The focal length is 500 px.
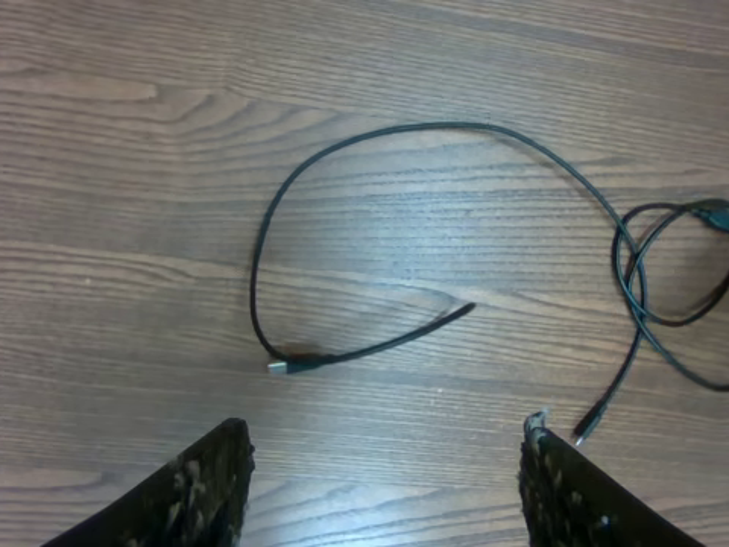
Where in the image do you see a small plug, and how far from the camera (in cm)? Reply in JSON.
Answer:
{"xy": [284, 365], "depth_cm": 37.5}

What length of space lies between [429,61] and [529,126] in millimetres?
94

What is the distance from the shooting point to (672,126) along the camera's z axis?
396 millimetres

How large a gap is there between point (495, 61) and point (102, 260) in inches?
13.09

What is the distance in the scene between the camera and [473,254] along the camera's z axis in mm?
386

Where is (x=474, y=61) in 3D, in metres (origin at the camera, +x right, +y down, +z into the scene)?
(0.087, -0.166, 0.382)

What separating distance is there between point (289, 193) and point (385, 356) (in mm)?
144

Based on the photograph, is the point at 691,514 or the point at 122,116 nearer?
the point at 122,116

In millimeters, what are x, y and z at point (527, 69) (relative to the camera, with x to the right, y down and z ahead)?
(131, -163, 385)

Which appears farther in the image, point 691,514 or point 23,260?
point 691,514

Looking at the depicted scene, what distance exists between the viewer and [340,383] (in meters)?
0.381

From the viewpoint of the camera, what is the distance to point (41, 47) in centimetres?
35.8

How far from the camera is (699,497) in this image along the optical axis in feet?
1.341

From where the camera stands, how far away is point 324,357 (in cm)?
37.8

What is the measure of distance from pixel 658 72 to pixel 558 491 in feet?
1.426

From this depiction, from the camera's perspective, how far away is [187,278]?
1.213 ft

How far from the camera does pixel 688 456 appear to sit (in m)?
0.406

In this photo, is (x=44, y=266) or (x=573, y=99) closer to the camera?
(x=44, y=266)
